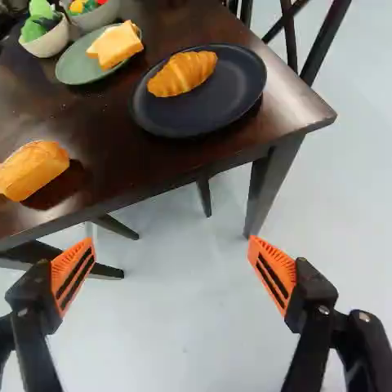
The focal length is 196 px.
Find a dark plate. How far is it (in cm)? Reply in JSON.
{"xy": [215, 113], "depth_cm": 33.3}
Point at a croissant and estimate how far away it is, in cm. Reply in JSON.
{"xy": [183, 73], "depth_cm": 35.7}
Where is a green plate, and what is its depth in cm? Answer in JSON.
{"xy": [70, 71], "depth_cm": 53.3}
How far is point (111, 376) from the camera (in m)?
0.804
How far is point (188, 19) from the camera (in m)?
0.514
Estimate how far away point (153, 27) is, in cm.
54.1
